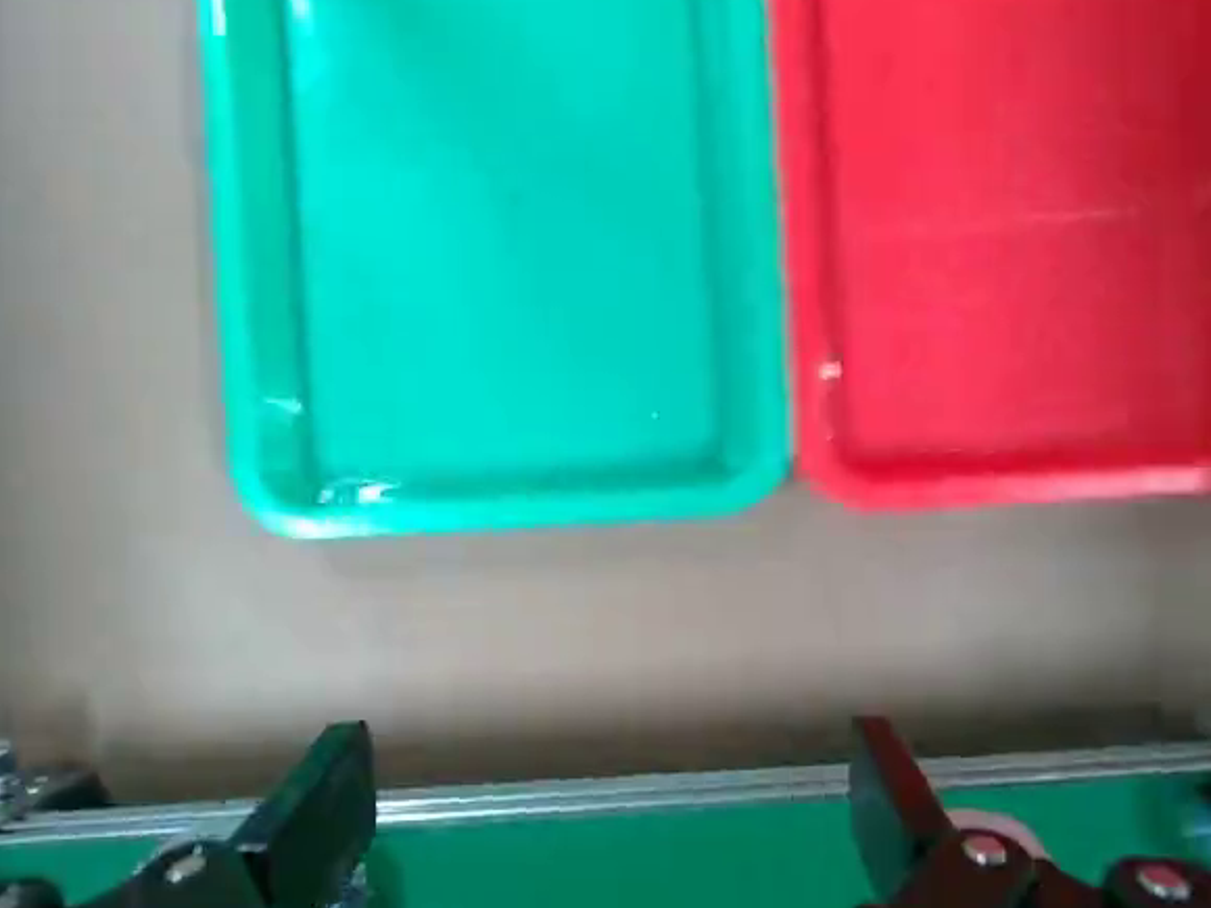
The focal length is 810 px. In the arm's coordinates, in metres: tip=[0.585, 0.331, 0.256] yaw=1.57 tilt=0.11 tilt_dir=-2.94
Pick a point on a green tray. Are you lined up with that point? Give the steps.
Green tray: at (495, 184)
Where the gripper would land: (659, 547)
Gap right in the picture: about -0.080 m
Gap up in the picture: about 0.180 m
Picture right, in the arm's axes = (cos(yaw), sin(yaw)) = (cos(1.57), sin(1.57)) = (0.001, 1.000)
Picture up, in the arm's axes = (-sin(yaw), cos(yaw)) = (-1.000, 0.001)
Move = gap right * picture right + gap up * picture up = -0.080 * (0.001, 1.000) + 0.180 * (-1.000, 0.001) = (-0.180, -0.080) m
Target = tip + move = (0.585, 0.331) + (-0.180, -0.080) = (0.405, 0.251) m
Distance to move = sqrt((-0.180)^2 + (-0.080)^2) = 0.197 m
Lined up (within 0.02 m)? 0.197 >= 0.02, so no
